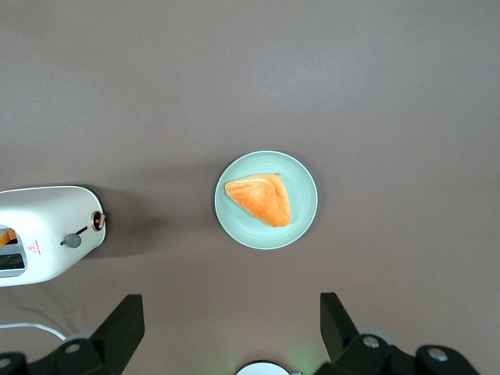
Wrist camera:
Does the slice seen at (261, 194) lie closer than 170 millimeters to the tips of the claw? No
